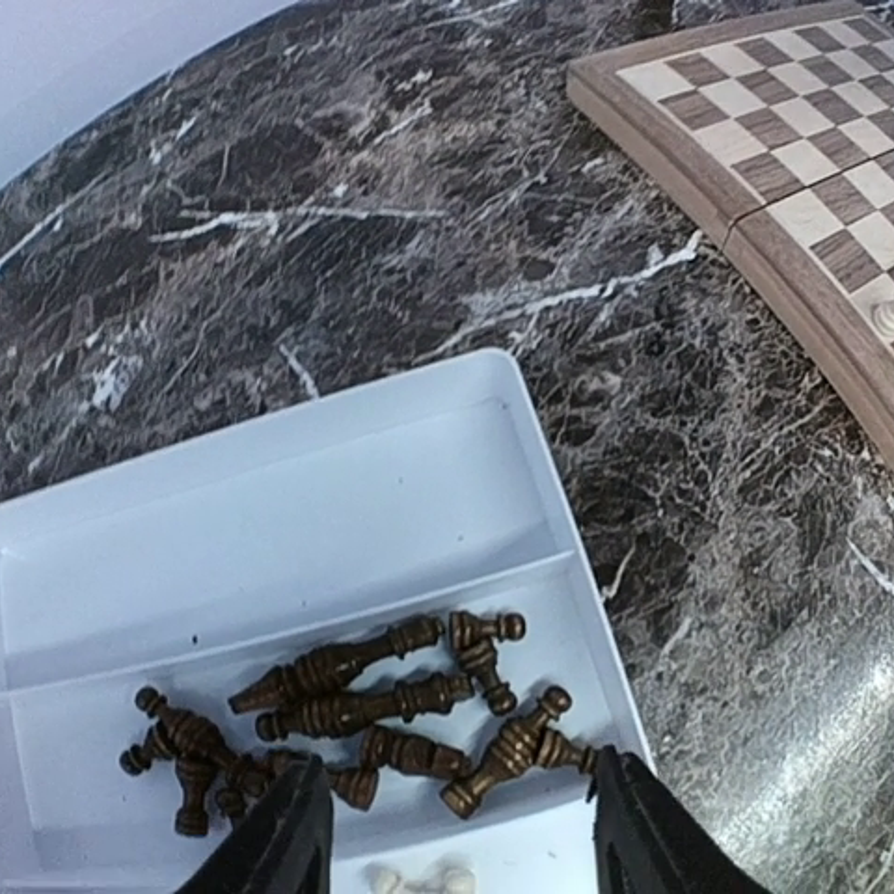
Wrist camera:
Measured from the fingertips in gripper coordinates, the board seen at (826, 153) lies 0.200 m right, 0.120 m up and 0.258 m forward.
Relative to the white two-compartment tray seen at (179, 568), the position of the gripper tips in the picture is lower.
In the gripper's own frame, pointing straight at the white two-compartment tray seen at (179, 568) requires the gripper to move down.
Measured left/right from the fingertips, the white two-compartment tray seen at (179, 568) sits 0.116 m left.
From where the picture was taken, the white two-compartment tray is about 0.251 m away.
